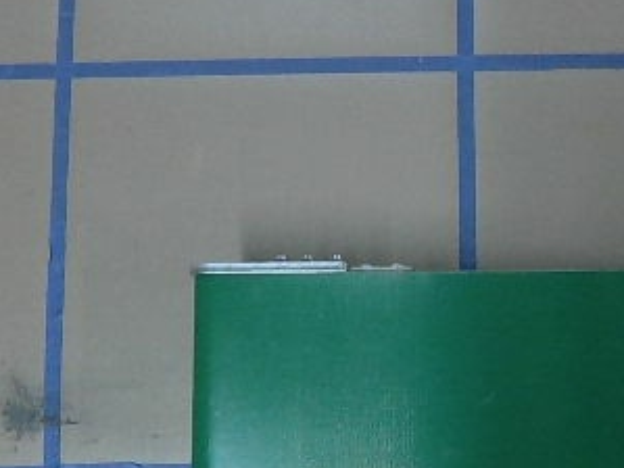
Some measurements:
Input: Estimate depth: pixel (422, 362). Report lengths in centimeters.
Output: 48.2 centimeters.
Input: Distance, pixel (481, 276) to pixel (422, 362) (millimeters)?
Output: 53 millimeters.
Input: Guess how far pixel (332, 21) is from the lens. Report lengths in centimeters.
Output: 60.0 centimeters.
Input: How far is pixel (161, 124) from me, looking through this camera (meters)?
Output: 0.603 meters.
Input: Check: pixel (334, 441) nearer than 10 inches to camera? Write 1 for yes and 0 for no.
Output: 0
